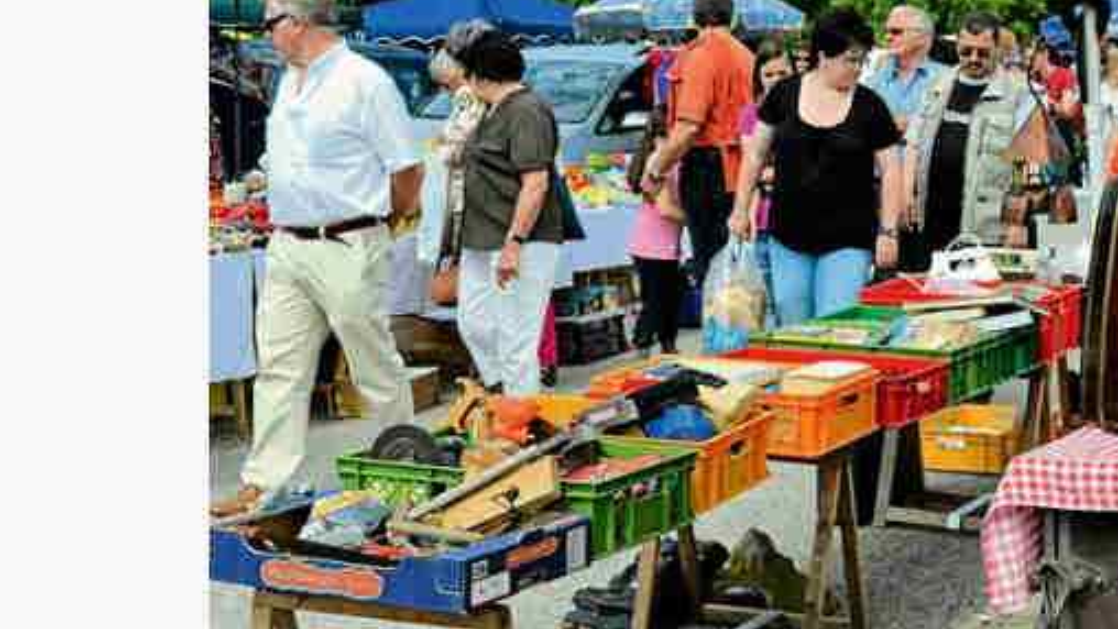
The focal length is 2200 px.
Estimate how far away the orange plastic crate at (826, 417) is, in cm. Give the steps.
Edges: (760, 402), (877, 402)
Real size ≈ 23.7 cm
Size in the image = 877 − 760 = 117 px
Distance from the camera = focal length × real size ÷ size in the image = 2200 × 23.7 ÷ 117 = 445.6 cm
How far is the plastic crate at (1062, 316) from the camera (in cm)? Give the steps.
Edges: (1057, 284), (1066, 358)
Real size ≈ 20.5 cm
Size in the image = √((1066 − 1057)² + (358 − 284)²) = 75 px
Distance from the camera = focal length × real size ÷ size in the image = 2200 × 20.5 ÷ 75 = 601.3 cm
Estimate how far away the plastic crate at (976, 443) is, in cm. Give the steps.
Edges: (920, 437), (1019, 437)
Real size ≈ 31.6 cm
Size in the image = 1019 − 920 = 99 px
Distance from the camera = focal length × real size ÷ size in the image = 2200 × 31.6 ÷ 99 = 702.2 cm
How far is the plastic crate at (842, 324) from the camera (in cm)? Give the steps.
Edges: (780, 333), (901, 333)
Real size ≈ 30.8 cm
Size in the image = 901 − 780 = 121 px
Distance from the camera = focal length × real size ÷ size in the image = 2200 × 30.8 ÷ 121 = 560.0 cm
